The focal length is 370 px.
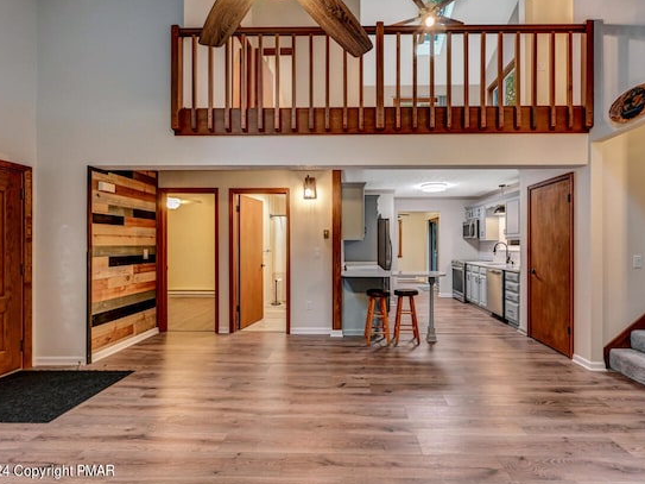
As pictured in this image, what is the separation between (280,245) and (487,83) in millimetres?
5317

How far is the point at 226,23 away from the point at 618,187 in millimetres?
3738

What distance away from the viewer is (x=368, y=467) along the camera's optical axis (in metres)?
2.09

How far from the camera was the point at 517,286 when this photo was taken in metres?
5.33

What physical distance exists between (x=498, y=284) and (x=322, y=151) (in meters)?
3.98

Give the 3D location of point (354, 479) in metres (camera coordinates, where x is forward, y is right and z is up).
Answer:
(1.99, 0.18, -1.27)

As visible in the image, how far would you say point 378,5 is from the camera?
659 cm

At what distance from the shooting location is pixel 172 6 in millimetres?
3905

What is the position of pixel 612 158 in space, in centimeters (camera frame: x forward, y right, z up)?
(344, 283, 81)

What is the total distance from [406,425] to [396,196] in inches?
259

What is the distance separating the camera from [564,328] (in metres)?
3.93

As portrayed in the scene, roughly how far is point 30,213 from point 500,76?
4755mm

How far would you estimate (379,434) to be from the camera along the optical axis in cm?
243

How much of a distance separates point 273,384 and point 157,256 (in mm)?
2930

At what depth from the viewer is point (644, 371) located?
121 inches

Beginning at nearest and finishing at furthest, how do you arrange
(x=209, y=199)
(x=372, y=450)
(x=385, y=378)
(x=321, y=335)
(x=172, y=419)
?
(x=372, y=450) → (x=172, y=419) → (x=385, y=378) → (x=321, y=335) → (x=209, y=199)

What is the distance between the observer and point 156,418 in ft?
9.08

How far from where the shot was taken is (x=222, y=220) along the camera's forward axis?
5385mm

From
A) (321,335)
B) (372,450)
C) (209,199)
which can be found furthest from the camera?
(209,199)

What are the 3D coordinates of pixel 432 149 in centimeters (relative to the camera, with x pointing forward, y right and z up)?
(362, 111, 92)

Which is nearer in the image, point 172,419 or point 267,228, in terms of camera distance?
point 172,419

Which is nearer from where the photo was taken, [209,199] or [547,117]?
[547,117]

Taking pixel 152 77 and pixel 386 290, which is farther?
pixel 386 290
